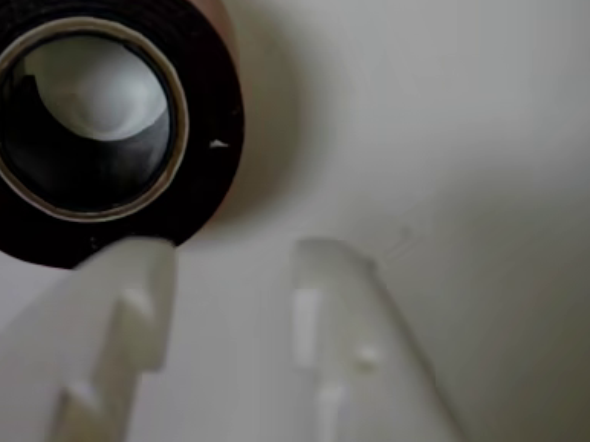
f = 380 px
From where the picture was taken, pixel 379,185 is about 164mm away.
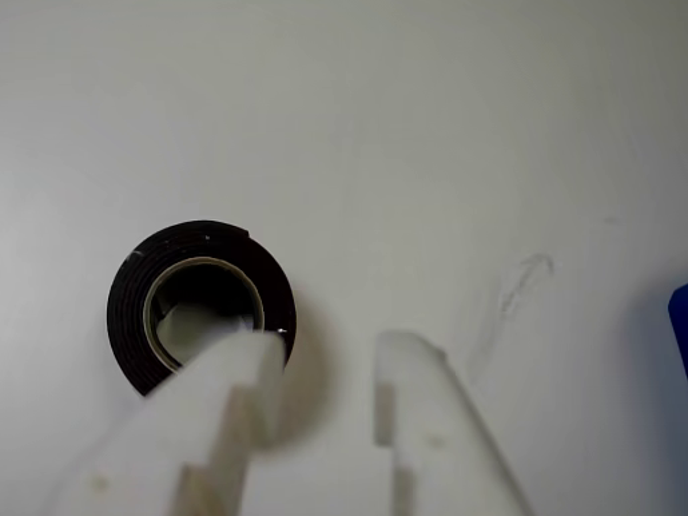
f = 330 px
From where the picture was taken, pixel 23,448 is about 153mm away.
